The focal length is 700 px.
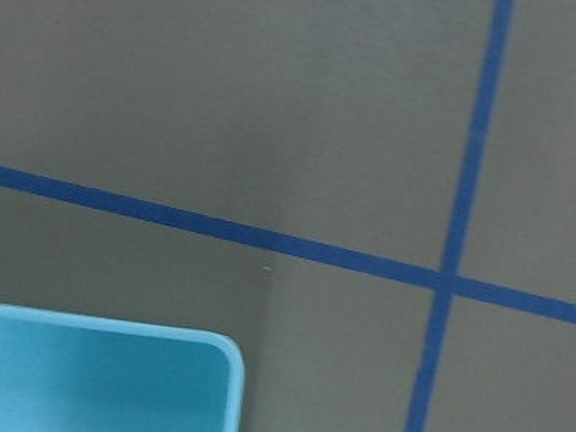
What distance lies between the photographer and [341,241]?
369 mm

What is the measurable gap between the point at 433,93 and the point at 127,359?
211mm

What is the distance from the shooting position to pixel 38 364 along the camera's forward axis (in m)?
0.364

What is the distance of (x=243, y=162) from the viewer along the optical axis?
0.375m

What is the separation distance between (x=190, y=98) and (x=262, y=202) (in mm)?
66

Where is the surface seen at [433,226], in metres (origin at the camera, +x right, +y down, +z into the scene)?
(0.077, 0.006, 0.369)

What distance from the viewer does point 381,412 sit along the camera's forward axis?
0.360 m

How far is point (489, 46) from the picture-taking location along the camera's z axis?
37.7 cm

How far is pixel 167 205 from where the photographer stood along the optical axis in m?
0.374

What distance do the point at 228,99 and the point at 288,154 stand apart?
4.3cm

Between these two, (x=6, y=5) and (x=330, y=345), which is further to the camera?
(x=6, y=5)

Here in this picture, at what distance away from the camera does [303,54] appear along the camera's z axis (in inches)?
14.95

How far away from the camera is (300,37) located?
1.249ft

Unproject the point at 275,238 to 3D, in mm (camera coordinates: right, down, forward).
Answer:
(-6, 12, 370)

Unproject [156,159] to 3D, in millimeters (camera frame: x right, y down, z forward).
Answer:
(-68, -29, 377)

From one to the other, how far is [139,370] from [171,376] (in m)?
0.017

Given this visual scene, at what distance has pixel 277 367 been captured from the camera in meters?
0.363

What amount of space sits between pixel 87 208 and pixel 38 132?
47 millimetres
